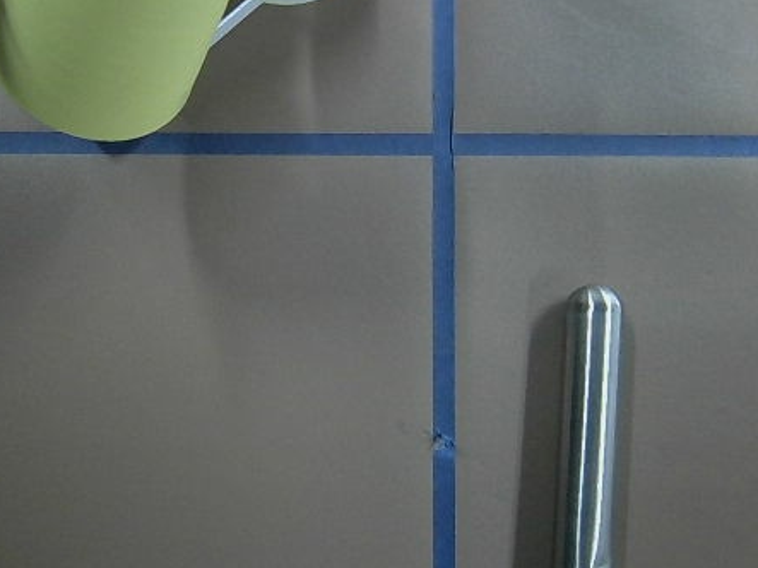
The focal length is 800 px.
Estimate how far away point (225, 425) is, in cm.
35.3
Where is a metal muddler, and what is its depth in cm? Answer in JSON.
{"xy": [592, 353], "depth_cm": 33.9}
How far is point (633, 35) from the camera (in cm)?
35.9
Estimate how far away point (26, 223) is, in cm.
35.2
